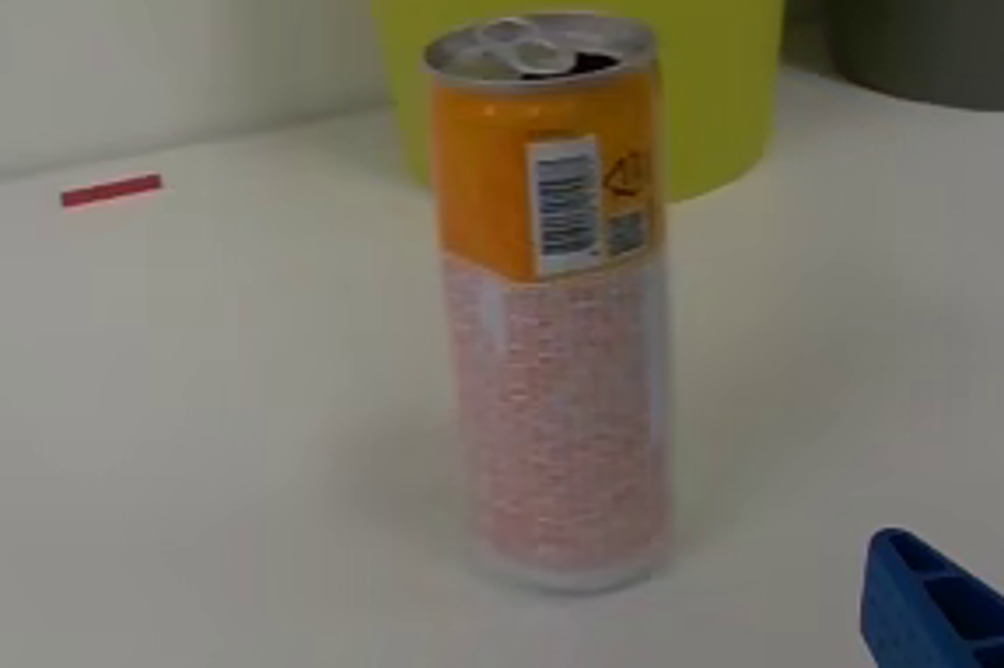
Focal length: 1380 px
The can — depth? Tell me briefly. -> Maybe 28.9 cm.
What gripper opening do I need for the can? Tell me briefly. -> Looks like 4.9 cm.
How long do you think the can is? Tell me briefly. -> I'd put the can at 13.8 cm.
